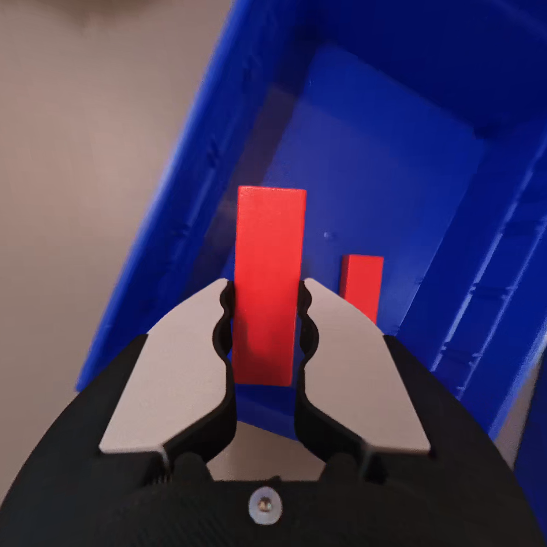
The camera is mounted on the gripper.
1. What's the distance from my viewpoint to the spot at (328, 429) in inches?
It's about 2.6 in away.
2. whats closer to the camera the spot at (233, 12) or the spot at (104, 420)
The spot at (104, 420) sits closer.
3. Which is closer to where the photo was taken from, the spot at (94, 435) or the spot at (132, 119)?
The spot at (94, 435) is closer to the camera.
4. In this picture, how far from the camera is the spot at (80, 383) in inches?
It's 5.1 in away.
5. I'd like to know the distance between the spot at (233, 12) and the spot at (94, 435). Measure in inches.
Roughly 6.4 in.
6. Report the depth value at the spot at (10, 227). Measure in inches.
Roughly 8.5 in.
